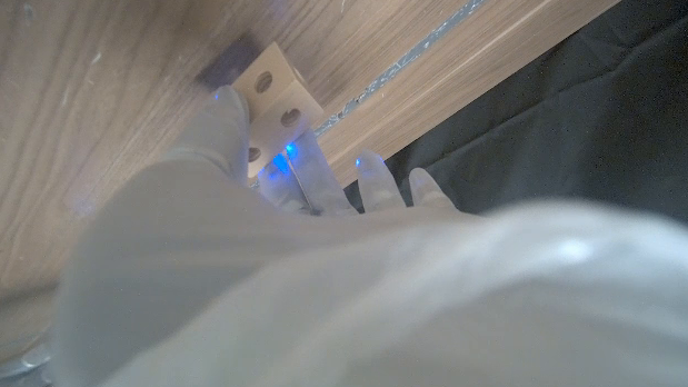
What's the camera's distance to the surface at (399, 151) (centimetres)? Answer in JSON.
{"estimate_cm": 51.3}
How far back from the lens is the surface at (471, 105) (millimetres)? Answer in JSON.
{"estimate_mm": 463}
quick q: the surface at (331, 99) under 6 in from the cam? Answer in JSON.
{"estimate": false}
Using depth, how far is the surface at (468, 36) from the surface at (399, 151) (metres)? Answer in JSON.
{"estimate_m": 0.262}
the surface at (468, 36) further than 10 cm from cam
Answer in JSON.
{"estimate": true}
